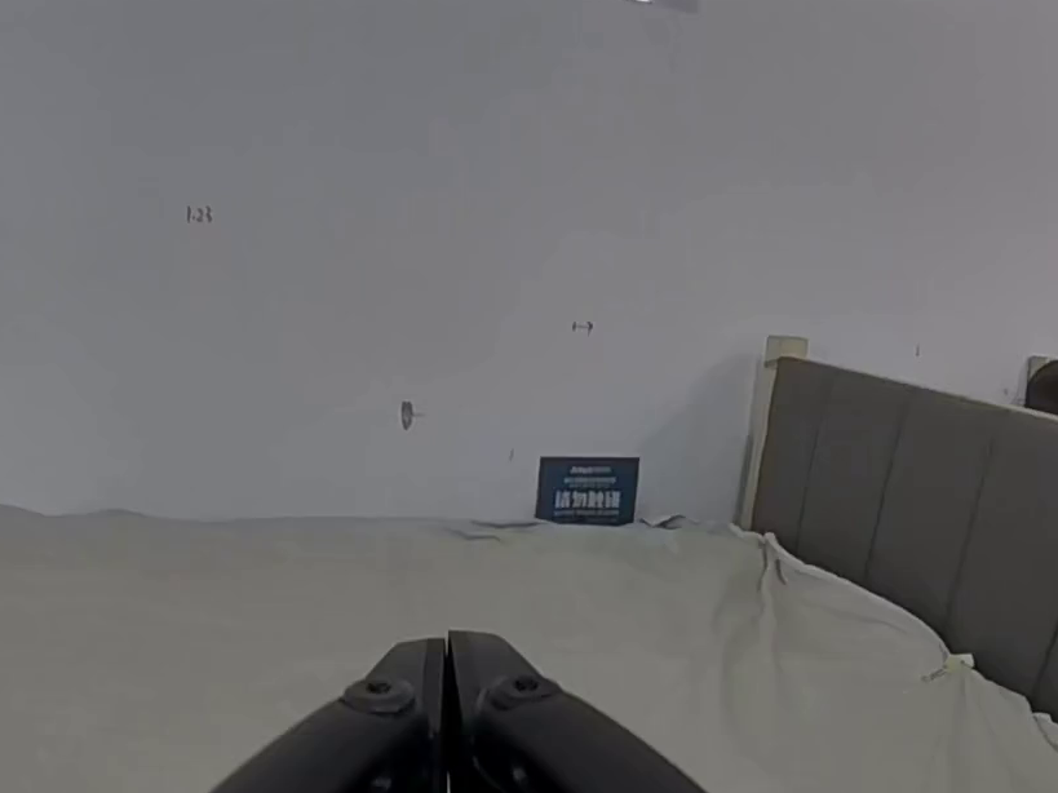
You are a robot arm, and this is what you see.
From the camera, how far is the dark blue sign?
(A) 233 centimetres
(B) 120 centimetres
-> (B)
